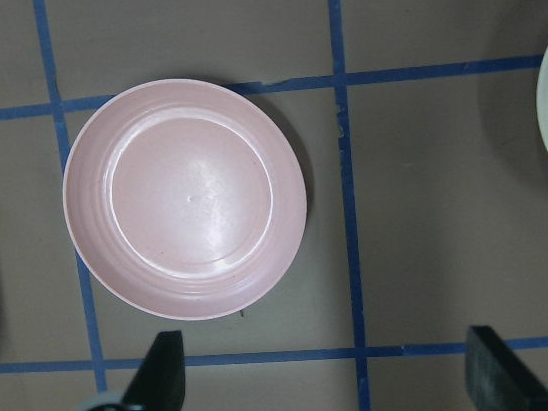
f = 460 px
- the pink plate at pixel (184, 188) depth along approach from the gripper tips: 24.5 cm.
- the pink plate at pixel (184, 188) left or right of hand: Left.
